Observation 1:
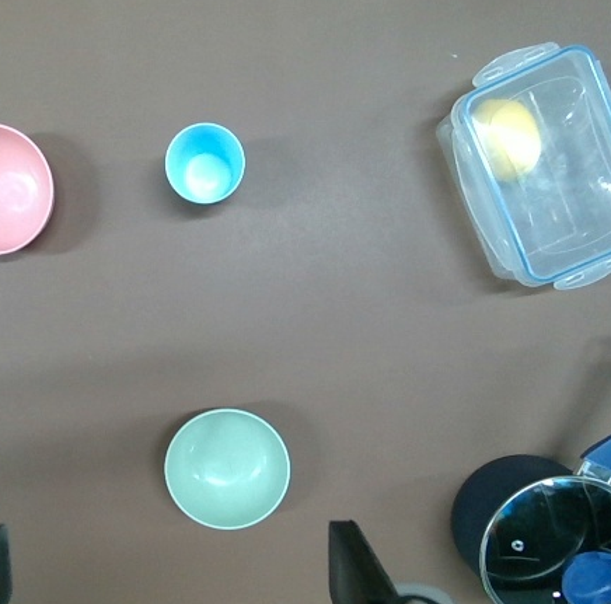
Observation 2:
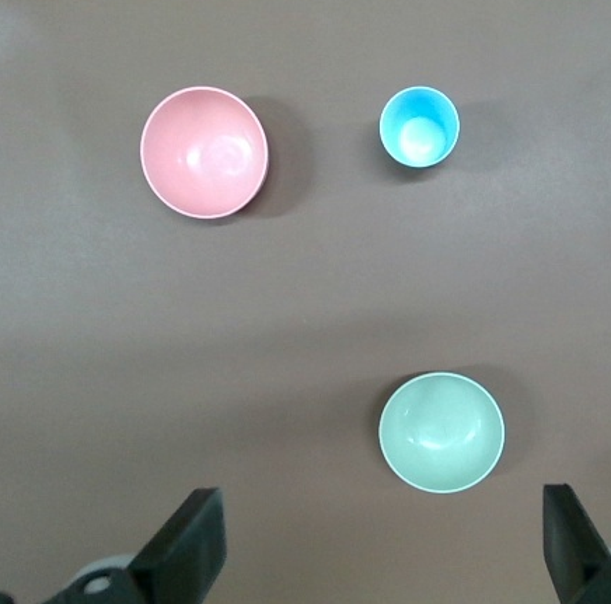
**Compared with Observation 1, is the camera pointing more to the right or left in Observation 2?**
Left

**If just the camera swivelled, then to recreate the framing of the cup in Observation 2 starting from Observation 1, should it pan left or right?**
Left

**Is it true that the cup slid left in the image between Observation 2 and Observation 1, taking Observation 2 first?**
Yes

